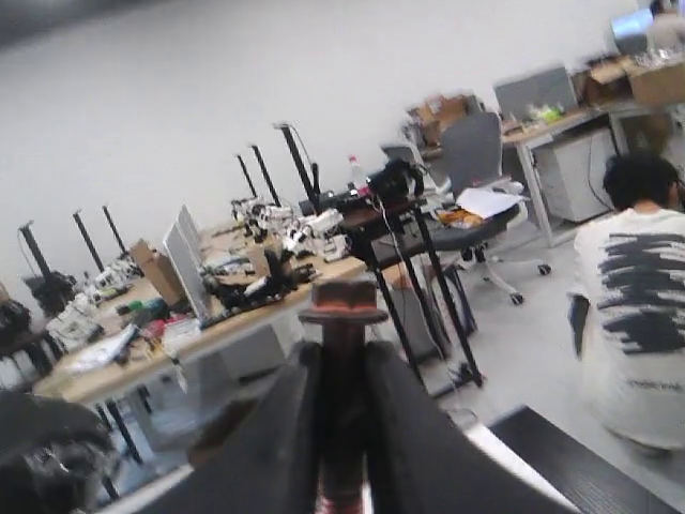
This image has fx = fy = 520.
> Range to the spot at [515, 323] in m? Roughly is fine. Use a full sentence.
The image puts the spot at [515, 323] at a depth of 2.6m.
> Farther one, the reddish bolt at [343, 311] or the spot at [215, 172]? Use a full sentence.
Measured from the camera, the farther of the reddish bolt at [343, 311] and the spot at [215, 172] is the spot at [215, 172].
> Between the reddish bolt at [343, 311] and the spot at [131, 96], how far is it in m? Roughly is fine. Use a full sentence.
The Euclidean distance from the spot at [131, 96] to the reddish bolt at [343, 311] measures 4.8m.
> Tell me the distance from the viewpoint to the spot at [518, 100]. Report lengths in m. Roughly is fine. Use a full sentence.
Seen from the camera, the spot at [518, 100] lies at a depth of 3.5m.
> Report the depth value at the spot at [214, 72]. Report lengths in m. Roughly is fine. Use a full sentence.
The distance from the camera to the spot at [214, 72] is 4.5m.
> Please tell me the depth of the spot at [131, 96] as seen from the camera. Report lengths in m. Roughly is fine. Use a full sentence.
In camera coordinates, the spot at [131, 96] has a depth of 4.4m.
